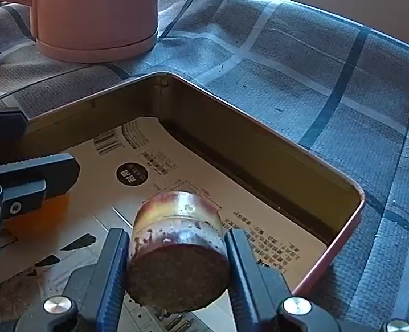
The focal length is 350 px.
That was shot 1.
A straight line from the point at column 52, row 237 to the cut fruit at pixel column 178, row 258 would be 0.101 m long.
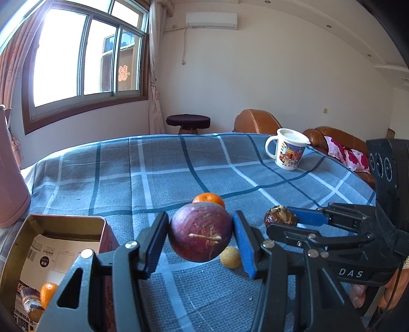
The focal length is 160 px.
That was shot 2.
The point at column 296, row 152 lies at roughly 0.357 m from the camera.
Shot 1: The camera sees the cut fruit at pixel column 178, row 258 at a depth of 0.096 m.
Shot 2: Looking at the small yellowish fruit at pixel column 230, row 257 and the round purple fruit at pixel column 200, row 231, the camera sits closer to the round purple fruit.
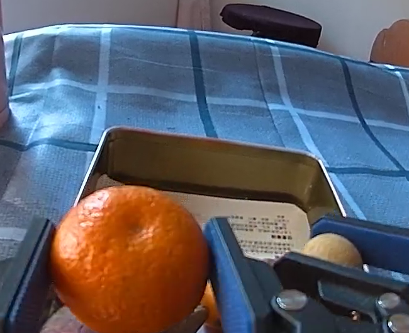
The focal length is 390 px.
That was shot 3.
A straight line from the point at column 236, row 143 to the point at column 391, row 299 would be 0.171 m long.
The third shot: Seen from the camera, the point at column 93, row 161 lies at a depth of 0.212 m.
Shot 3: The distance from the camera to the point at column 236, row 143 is 0.262 m.
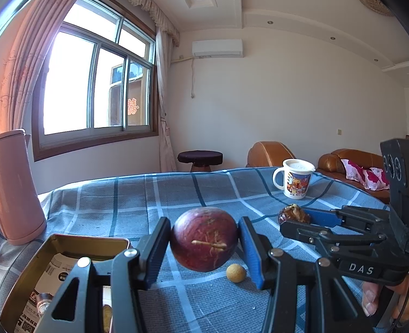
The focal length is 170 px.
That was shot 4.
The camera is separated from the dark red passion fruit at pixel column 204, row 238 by 0.093 m.
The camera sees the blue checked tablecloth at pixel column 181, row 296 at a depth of 0.149 m.
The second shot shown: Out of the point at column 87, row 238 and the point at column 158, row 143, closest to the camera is the point at column 87, row 238.
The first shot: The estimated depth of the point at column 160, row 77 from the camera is 0.218 m.
